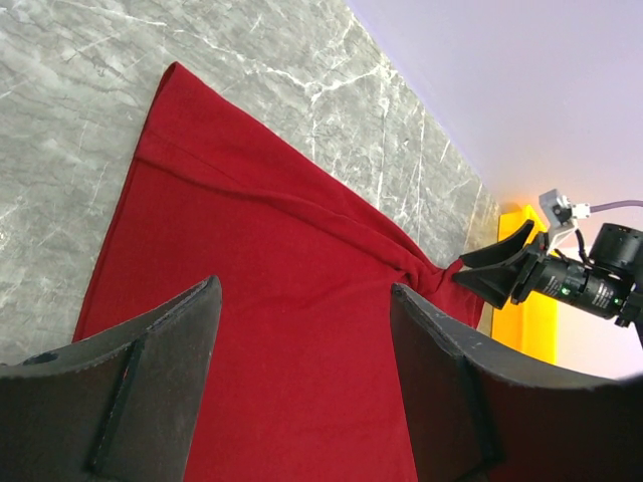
### In the photo, does the red cloth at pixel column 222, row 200 appear to the left of the hand? Answer yes or no.
Yes

### From the tips of the fingers, how far forward along the approach axis is the red cloth? [m] Use a full sentence.
The approach-axis offset between the TCP and the red cloth is 0.160 m.

